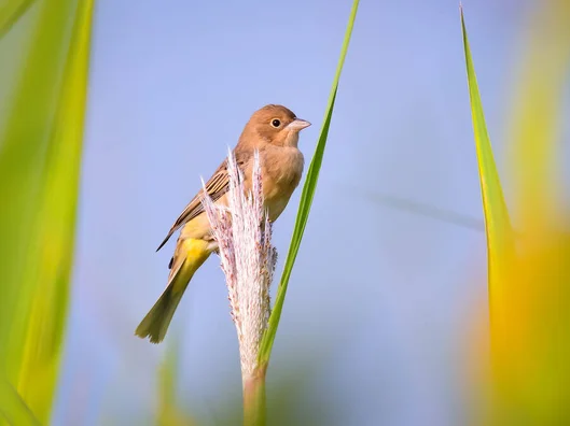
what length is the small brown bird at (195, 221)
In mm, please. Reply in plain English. Looks like 152mm.
